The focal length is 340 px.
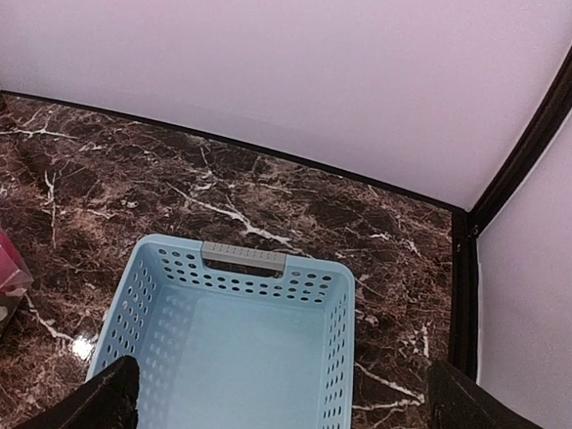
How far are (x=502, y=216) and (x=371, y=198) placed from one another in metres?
0.21

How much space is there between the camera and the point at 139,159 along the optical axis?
1.603ft

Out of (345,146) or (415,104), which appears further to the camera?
(345,146)

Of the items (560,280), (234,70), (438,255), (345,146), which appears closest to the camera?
(560,280)

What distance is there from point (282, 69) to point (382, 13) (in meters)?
0.16

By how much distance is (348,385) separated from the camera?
0.777 ft

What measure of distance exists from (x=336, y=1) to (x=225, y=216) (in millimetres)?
311

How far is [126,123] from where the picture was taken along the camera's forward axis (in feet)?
1.79

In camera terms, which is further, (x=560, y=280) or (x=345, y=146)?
(x=345, y=146)

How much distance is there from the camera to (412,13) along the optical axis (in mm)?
332

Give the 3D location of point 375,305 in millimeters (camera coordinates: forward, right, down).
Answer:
(377, 106, 107)

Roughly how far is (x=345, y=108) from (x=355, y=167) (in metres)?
0.10

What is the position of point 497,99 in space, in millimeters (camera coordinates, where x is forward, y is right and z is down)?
(368, 282, -153)

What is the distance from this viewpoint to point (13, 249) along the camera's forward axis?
0.899 ft

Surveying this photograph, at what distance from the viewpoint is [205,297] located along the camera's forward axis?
35.7 cm

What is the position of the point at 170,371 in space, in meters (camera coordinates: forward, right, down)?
(0.299, -0.116, 0.159)

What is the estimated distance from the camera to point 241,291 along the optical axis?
349 millimetres

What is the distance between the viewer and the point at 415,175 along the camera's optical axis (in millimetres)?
502

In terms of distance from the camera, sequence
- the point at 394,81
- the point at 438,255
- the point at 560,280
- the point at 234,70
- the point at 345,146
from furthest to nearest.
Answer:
the point at 345,146
the point at 234,70
the point at 438,255
the point at 394,81
the point at 560,280

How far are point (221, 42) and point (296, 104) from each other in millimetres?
144

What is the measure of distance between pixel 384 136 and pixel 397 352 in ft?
0.98

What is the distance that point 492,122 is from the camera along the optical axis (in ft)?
1.29
